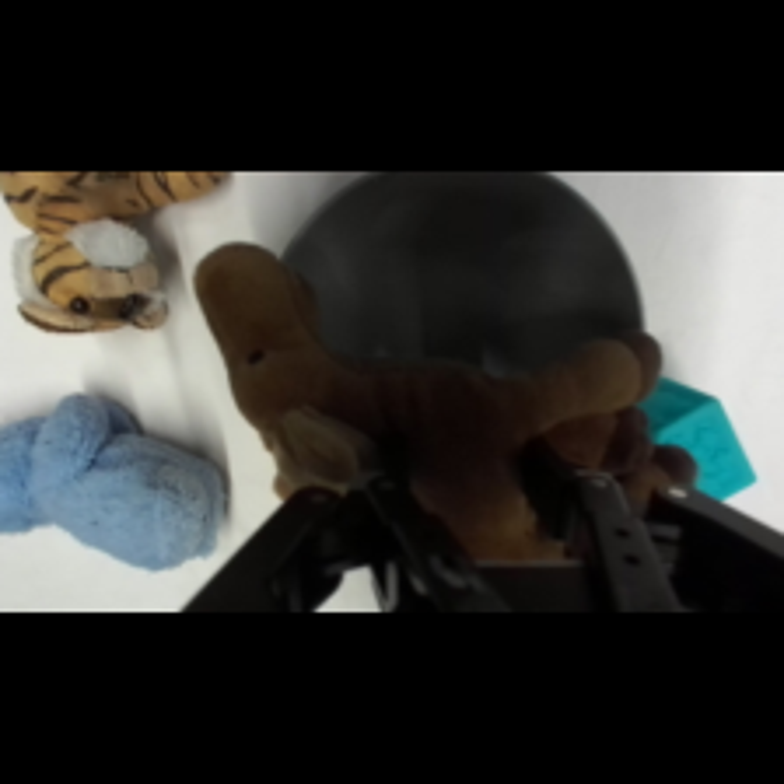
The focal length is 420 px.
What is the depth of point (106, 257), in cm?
18.9
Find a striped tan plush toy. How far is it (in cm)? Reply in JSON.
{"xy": [82, 267], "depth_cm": 18.7}
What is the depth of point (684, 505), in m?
0.106
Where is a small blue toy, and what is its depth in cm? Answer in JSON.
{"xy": [89, 470], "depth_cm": 21.1}
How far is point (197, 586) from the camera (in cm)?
29.3
